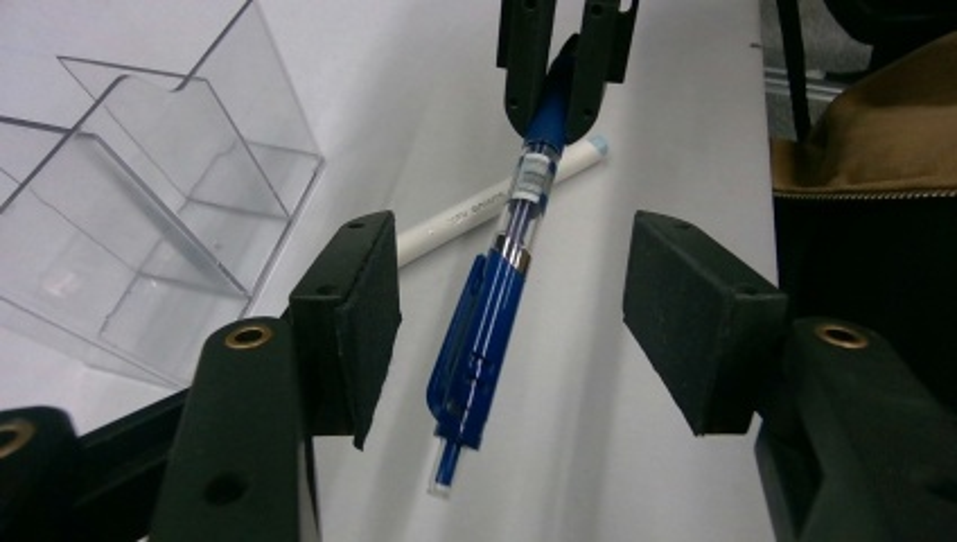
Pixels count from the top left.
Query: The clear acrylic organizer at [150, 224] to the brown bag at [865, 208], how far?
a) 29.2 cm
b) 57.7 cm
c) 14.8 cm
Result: a
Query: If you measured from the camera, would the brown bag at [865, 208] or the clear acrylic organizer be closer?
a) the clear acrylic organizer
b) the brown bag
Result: a
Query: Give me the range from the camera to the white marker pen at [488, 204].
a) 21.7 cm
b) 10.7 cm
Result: a
